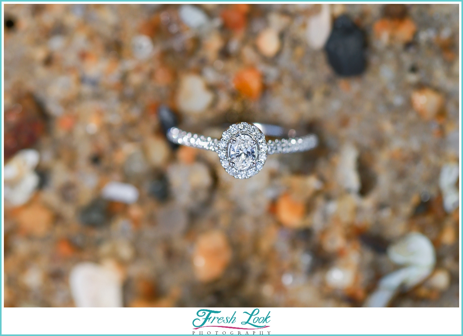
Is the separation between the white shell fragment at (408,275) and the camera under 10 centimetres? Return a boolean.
true
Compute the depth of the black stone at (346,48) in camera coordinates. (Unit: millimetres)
72 millimetres, roughly.
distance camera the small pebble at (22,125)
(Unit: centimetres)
Approximately 7.4 centimetres.
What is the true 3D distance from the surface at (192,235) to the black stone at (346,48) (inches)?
Close to 1.3 inches.
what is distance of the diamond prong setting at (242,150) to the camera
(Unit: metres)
Close to 0.070 metres.
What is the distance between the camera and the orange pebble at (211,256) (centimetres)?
The depth is 7.5 centimetres.
